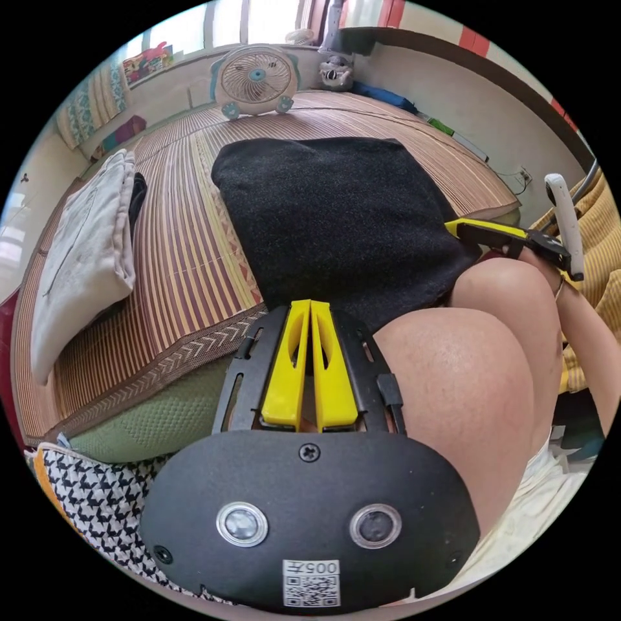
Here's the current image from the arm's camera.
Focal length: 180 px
### Check the photo: how much farther is the spot at pixel x=174, y=422 than the spot at pixel x=394, y=445?
1. 30 cm
2. 46 cm
3. 19 cm
4. 13 cm
4. 13 cm

### Check the photo: how much farther is the spot at pixel x=166, y=245 than the spot at pixel x=207, y=352?
1. 9 cm
2. 3 cm
3. 5 cm
2. 3 cm

### Check the photo: how much farther is the spot at pixel x=233, y=285 than the spot at pixel x=281, y=448?
1. 26 cm
2. 11 cm
3. 17 cm
4. 7 cm
3. 17 cm

### how far away is the spot at pixel x=185, y=345 from the camera in this shot
1. 8 cm
2. 72 cm
3. 17 cm
4. 35 cm
3. 17 cm

